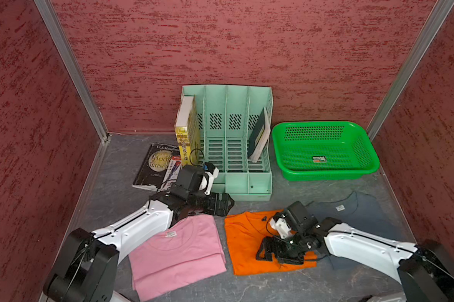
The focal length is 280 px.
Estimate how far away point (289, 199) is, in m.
1.03
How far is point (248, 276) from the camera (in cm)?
84.9
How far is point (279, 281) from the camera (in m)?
0.84
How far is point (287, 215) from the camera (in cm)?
73.8
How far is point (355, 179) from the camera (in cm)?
110.3
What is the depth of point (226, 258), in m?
0.88
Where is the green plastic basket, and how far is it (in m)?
(303, 151), 1.171 m
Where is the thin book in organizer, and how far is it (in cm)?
(259, 138), 103.1 cm
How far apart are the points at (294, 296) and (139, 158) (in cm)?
76.3
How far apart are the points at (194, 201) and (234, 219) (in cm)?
24.1
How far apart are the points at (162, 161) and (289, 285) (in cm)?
63.8
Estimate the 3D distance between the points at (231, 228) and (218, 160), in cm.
31.8
